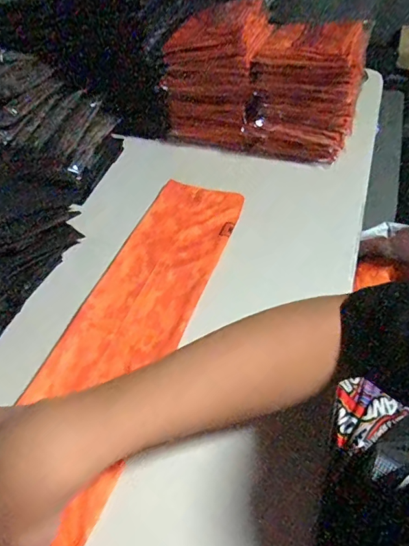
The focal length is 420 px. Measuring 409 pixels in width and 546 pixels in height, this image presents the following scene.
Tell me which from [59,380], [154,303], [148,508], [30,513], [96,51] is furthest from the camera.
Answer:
[96,51]

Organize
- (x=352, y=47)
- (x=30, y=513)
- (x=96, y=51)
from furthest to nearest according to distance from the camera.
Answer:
1. (x=96, y=51)
2. (x=352, y=47)
3. (x=30, y=513)

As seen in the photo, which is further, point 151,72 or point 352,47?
point 151,72

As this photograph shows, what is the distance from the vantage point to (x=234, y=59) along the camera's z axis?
0.57 m

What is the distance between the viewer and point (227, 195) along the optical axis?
1.876 feet

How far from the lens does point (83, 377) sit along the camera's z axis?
0.40 m

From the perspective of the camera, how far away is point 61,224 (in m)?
0.52

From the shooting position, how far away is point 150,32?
586 millimetres

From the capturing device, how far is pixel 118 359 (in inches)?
16.28

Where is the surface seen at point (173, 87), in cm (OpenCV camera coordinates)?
(-4.7, -27.7, 62.8)

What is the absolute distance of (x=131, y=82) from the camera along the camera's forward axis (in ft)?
2.06

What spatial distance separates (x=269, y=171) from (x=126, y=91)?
251mm

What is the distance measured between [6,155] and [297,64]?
40.2cm

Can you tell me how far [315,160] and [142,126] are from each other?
0.27 m

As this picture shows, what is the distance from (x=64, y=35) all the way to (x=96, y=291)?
384 mm

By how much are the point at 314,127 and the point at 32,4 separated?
16.62 inches

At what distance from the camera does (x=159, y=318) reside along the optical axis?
0.45m

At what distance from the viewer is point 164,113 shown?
652 mm

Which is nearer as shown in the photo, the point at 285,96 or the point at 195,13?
the point at 285,96

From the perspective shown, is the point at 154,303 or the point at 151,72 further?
the point at 151,72

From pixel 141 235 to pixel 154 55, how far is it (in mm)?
270

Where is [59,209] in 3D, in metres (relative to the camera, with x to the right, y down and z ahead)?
(-0.182, -0.080, 0.527)

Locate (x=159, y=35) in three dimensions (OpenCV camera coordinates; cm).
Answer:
(-6.4, -33.4, 59.1)
